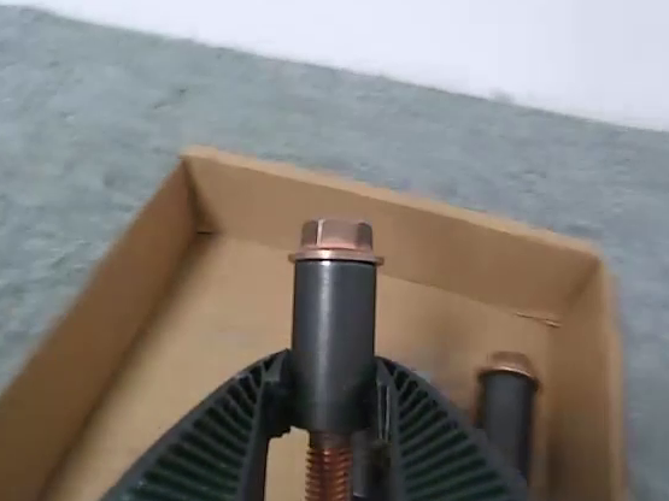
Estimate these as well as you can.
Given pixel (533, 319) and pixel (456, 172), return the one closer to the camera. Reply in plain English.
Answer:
Of pixel (533, 319) and pixel (456, 172), the lower depth value goes to pixel (533, 319).
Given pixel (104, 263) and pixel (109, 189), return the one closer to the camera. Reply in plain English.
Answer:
Of pixel (104, 263) and pixel (109, 189), the lower depth value goes to pixel (104, 263).
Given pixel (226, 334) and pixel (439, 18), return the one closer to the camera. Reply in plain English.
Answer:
Of pixel (226, 334) and pixel (439, 18), the lower depth value goes to pixel (226, 334).
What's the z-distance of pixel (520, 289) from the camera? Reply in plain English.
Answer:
The picture puts pixel (520, 289) at a depth of 203 millimeters.
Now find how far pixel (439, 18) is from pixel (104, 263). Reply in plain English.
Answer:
Measured in 3D, the distance from pixel (104, 263) to pixel (439, 18) is 222 millimeters.
